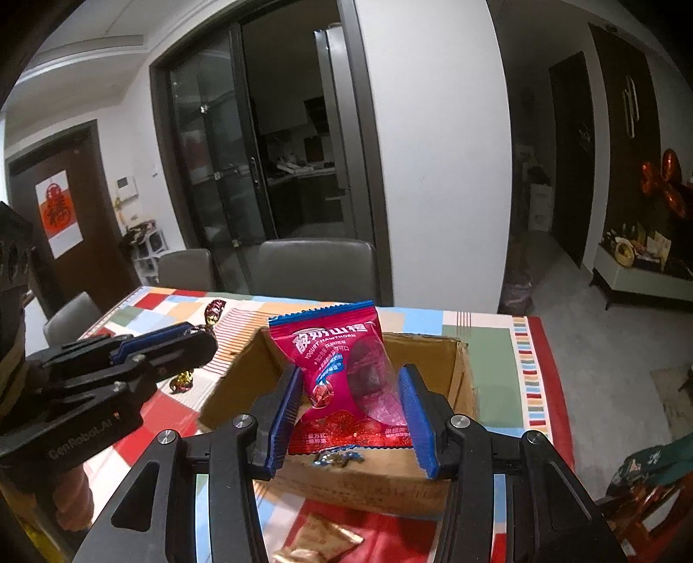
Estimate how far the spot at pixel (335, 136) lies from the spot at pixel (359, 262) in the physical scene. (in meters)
approximately 1.082 m
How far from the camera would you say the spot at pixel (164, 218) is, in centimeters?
approximately 171.2 cm
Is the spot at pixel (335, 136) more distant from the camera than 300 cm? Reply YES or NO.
NO
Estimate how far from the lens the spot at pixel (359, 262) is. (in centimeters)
approximately 62.7 cm
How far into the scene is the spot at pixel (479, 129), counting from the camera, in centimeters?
approximately 86.2 cm
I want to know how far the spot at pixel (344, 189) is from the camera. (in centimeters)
approximately 148.6 cm
